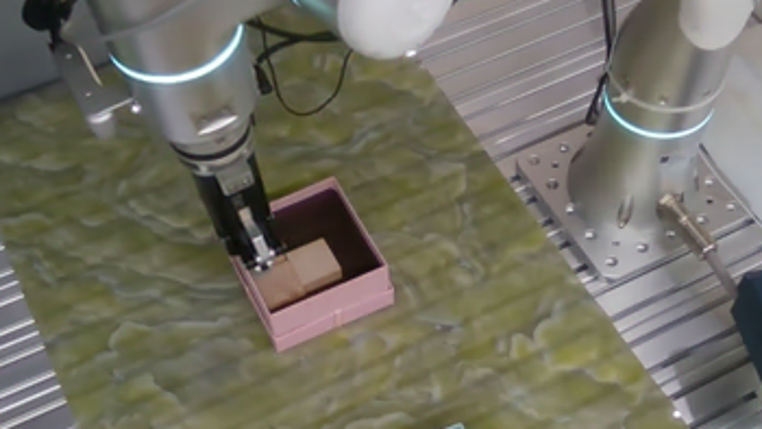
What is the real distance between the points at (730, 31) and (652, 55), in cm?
7.9
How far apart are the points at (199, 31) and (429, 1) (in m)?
0.163
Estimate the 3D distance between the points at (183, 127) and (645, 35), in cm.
50.4
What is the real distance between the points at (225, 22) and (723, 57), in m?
0.559
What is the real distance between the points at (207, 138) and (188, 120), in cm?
2.5
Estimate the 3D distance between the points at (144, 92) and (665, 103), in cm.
57.3
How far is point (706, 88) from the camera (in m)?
1.064
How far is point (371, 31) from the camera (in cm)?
66.2
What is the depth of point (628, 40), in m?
1.053
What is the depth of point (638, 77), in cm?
106.3
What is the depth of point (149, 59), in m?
0.709
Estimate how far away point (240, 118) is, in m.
0.791
